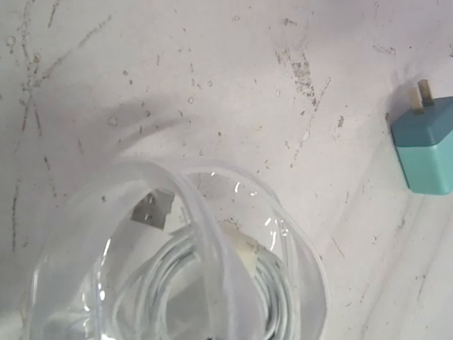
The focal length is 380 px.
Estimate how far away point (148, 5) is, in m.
0.155
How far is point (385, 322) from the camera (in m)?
0.227
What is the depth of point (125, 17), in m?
0.149
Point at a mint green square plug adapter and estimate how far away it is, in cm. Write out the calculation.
Position in the image: (430, 134)
Edge pixels: (417, 86), (447, 193)
Size in pixels = √((447 - 417)² + (193 - 86)²) = 111 px
Actual size ≈ 6.4 cm
Depth = focal length × actual size / size in pixels = 380 × 6.4 / 111 = 21.9 cm
